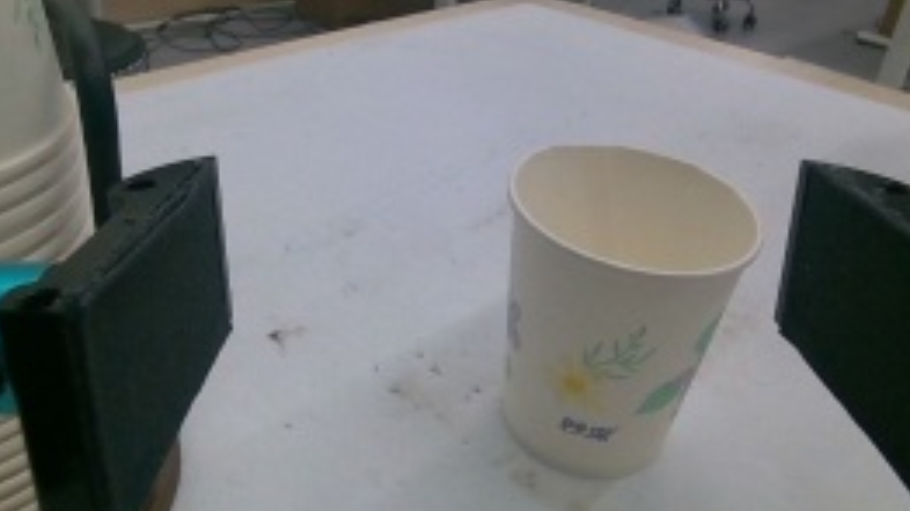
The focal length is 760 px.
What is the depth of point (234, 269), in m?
0.303
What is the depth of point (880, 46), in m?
3.106
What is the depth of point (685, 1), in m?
3.430
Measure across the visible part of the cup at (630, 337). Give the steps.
Real size ≈ 9.8 cm
Edge pixels: (625, 475), (637, 152)
Size in pixels = √((637 − 625)² + (475 − 152)²) = 323 px
